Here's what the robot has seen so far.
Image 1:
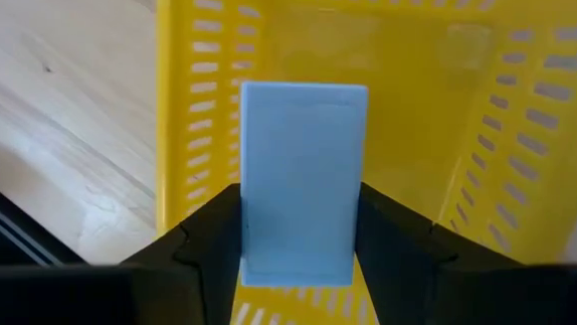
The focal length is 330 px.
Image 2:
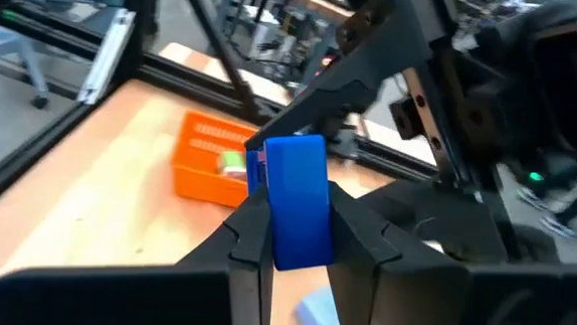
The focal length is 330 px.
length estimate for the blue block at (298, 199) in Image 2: 3.5 centimeters.
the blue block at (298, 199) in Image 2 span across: 1.6 centimeters.
